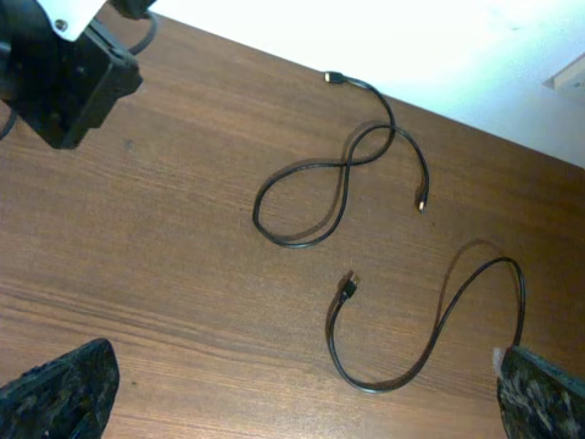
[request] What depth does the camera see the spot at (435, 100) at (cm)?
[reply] about 60.9 cm
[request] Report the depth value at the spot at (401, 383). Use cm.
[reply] about 48.3 cm
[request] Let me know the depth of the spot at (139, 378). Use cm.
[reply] about 41.0 cm
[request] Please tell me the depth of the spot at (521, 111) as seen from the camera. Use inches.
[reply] about 23.4 in
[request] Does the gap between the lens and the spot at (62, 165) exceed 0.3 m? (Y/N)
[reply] Y
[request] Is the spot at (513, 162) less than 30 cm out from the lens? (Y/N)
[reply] N
